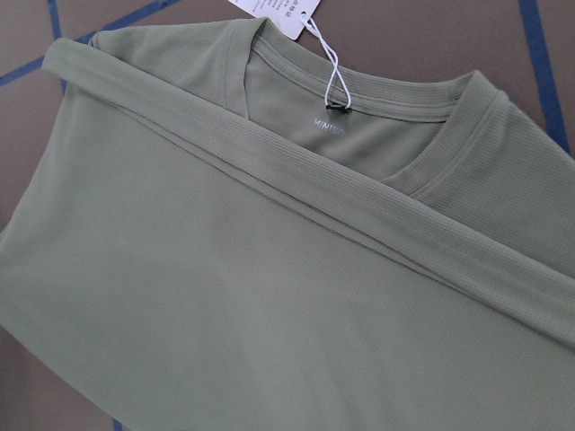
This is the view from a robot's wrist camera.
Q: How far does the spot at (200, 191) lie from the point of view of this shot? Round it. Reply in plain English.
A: It's about 0.35 metres away.
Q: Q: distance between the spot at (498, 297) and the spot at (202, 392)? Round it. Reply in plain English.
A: About 0.24 metres.
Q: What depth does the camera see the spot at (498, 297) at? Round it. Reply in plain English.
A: That's 0.27 metres.
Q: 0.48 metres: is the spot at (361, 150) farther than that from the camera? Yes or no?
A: no
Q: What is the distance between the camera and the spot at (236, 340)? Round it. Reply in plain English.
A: That's 0.34 metres.
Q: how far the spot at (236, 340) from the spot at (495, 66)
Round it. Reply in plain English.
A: Just about 0.27 metres.
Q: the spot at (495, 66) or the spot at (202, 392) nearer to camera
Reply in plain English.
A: The spot at (495, 66) is in front.
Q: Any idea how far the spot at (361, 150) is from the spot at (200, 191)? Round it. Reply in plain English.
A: Best guess: 0.14 metres.
